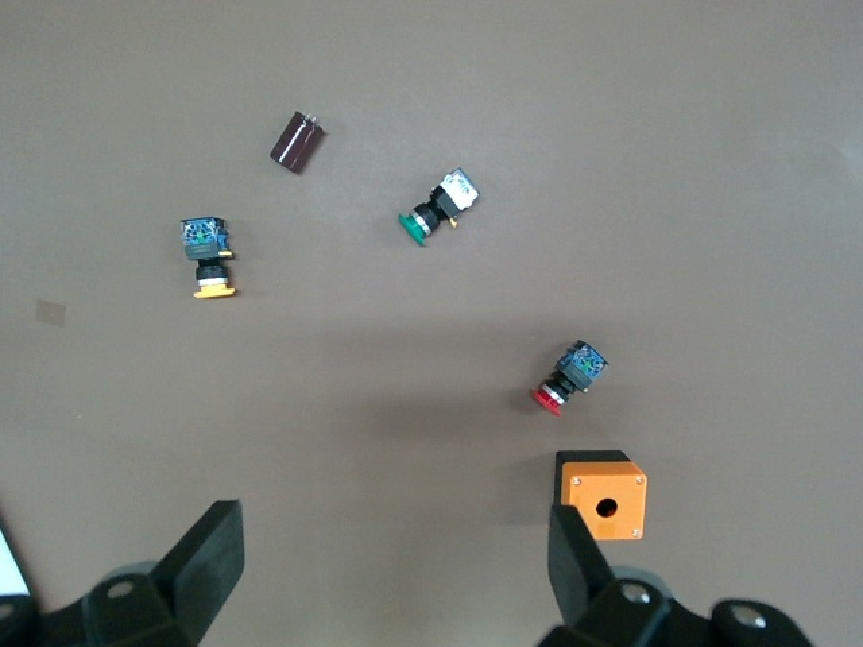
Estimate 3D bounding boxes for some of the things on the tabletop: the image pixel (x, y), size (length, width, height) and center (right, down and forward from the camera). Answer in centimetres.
- dark brown cylinder: [302, 134]; [5.4, 3.1, 2.5]; [-12.9, -17.7, 51.1] cm

